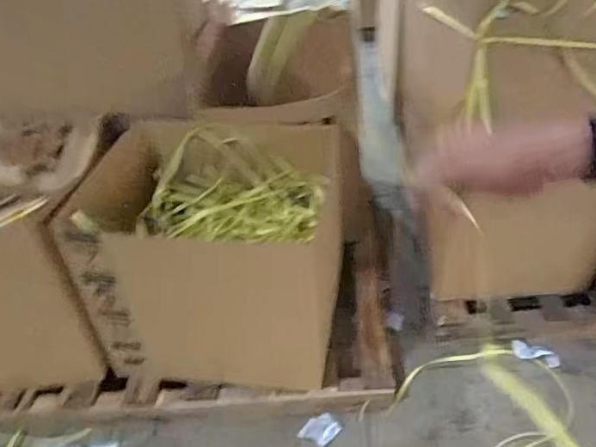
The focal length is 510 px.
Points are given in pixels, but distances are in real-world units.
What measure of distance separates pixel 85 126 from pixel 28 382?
0.745 m

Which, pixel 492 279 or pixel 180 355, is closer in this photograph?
pixel 180 355

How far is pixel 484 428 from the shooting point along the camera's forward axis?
4.706ft

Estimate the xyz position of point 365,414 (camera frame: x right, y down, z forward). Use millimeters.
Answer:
(200, 568, 1512)

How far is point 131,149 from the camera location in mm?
1619

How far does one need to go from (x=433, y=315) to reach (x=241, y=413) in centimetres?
68.5

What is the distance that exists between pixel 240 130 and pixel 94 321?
2.146 feet

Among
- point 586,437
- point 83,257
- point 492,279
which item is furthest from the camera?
point 492,279

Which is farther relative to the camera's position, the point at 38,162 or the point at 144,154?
the point at 144,154

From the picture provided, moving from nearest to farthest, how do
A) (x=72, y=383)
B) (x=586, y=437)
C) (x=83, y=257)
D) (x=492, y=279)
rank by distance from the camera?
1. (x=83, y=257)
2. (x=586, y=437)
3. (x=72, y=383)
4. (x=492, y=279)

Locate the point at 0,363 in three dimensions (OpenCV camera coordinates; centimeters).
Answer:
(-81.4, 38.4, 147.8)

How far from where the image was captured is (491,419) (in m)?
1.451

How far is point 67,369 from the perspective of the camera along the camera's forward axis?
1.518m

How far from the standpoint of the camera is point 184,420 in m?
1.495

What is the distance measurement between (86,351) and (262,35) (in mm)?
1160

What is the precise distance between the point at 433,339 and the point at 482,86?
816 millimetres

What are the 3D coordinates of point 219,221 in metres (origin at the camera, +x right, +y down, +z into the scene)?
(-0.218, -0.006, 1.467)

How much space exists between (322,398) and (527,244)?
0.847 metres

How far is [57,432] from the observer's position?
59.23 inches

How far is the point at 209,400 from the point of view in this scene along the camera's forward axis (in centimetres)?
148.7

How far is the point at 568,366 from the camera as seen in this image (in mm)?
1593

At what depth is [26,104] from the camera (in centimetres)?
194.4

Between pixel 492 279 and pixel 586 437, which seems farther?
pixel 492 279
